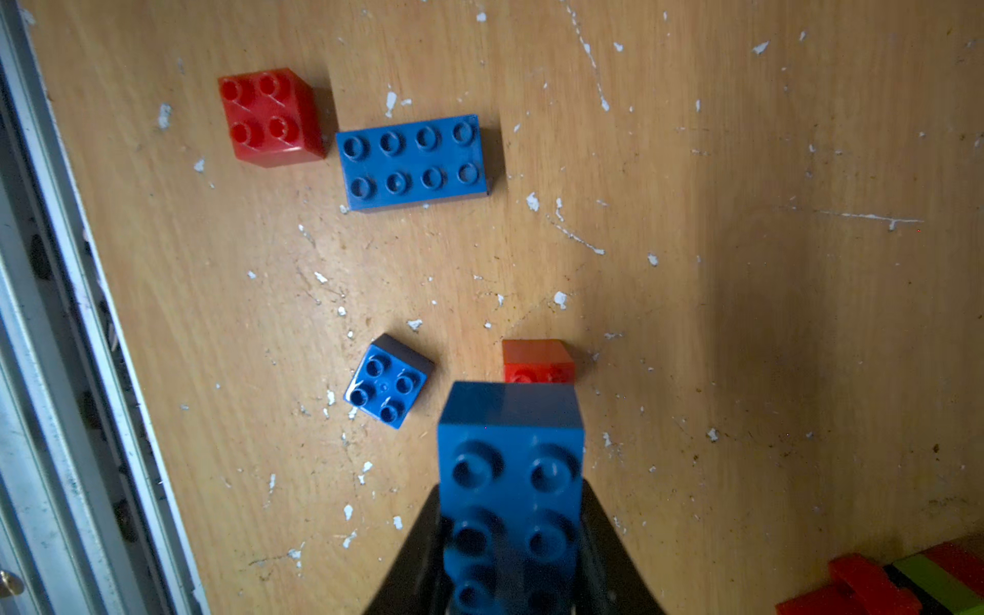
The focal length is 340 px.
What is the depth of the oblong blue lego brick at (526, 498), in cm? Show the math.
Real size ≈ 3.1 cm
Edge pixels: (439, 498), (581, 498)
Size in pixels = 581 − 439 = 142 px
Depth = focal length × real size ÷ size in pixels = 340 × 3.1 ÷ 142 = 7.4 cm
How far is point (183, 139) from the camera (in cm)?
16.8
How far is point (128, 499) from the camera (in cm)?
21.6
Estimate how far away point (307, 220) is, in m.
0.175
